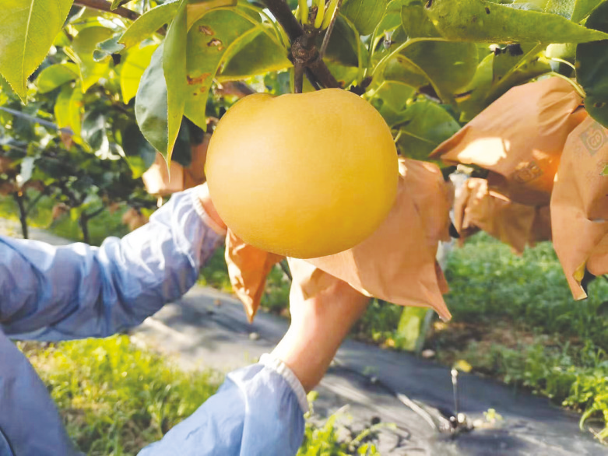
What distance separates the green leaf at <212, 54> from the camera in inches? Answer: ~15.6 inches
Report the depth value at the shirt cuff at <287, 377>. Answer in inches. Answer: ~21.9 inches
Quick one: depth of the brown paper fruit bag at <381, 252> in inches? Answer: ~17.8 inches
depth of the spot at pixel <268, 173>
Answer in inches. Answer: ~13.6 inches
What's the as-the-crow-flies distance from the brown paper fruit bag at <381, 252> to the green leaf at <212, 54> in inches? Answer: ~6.7 inches
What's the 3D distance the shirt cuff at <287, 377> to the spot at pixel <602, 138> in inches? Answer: ~12.1 inches
